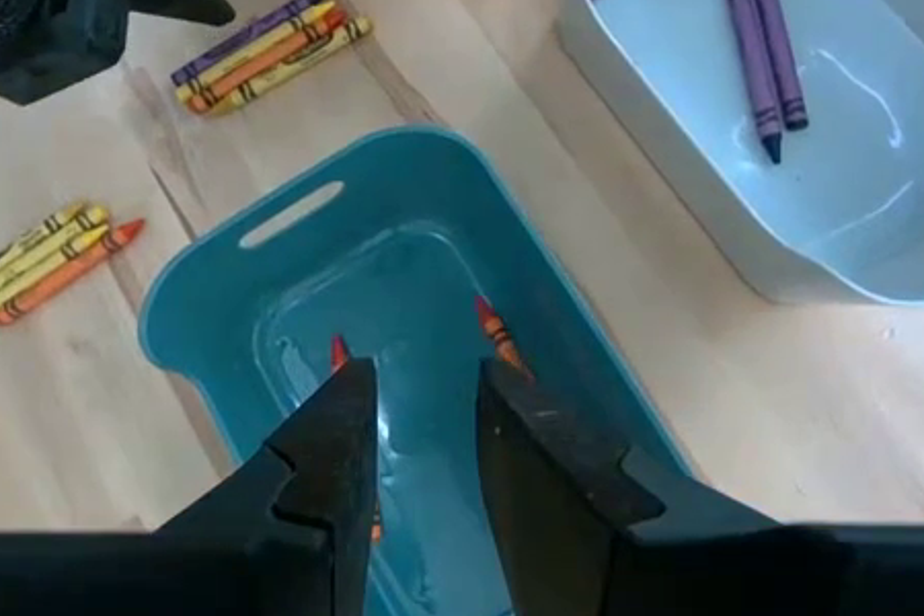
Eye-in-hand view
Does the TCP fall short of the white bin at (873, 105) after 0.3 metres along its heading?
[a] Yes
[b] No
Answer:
b
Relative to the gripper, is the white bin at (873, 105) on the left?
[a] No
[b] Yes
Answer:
a
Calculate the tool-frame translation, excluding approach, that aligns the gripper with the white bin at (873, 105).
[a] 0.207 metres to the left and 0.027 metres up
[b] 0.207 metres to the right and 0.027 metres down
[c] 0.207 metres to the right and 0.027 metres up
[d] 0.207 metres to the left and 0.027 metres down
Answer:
c
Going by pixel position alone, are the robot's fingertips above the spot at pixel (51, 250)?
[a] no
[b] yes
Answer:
a
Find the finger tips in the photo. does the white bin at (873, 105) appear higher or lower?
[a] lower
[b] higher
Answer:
b
